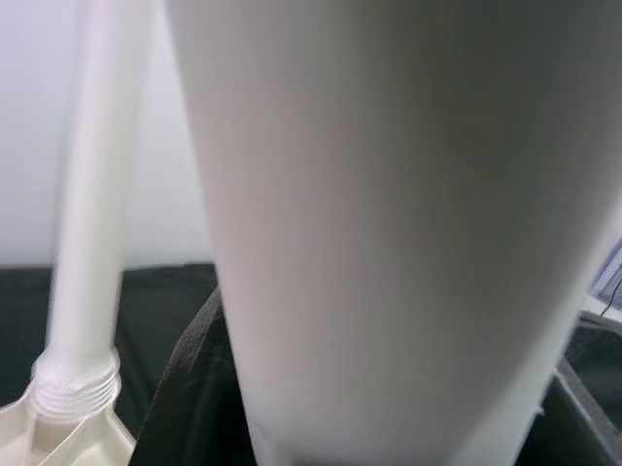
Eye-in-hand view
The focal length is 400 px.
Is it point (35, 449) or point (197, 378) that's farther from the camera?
point (35, 449)

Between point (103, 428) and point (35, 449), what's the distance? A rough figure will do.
0.05 meters

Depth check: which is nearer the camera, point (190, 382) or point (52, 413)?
point (190, 382)

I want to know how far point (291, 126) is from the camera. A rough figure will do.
0.05 meters

